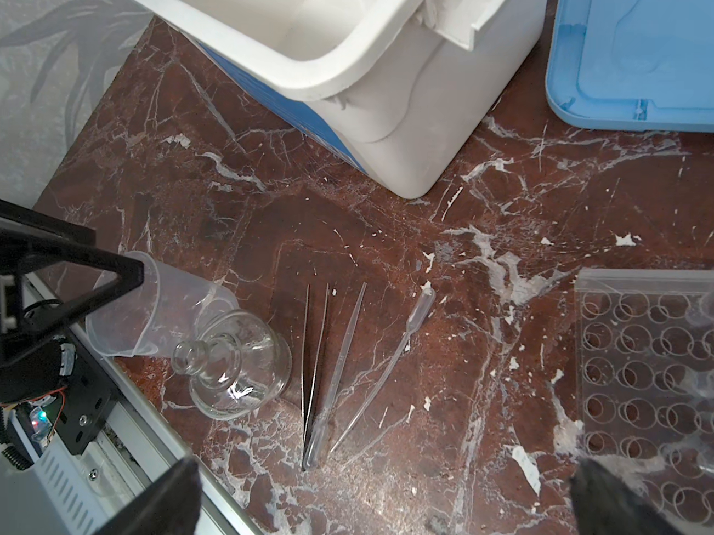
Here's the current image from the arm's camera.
The lateral shift required before the jaws line up with the plastic pipette at x=414, y=321 is 2.9 centimeters to the right.
Moving straight along its axis, the tool tip reaches the level of the plastic pipette at x=414, y=321 after 17.9 centimeters.
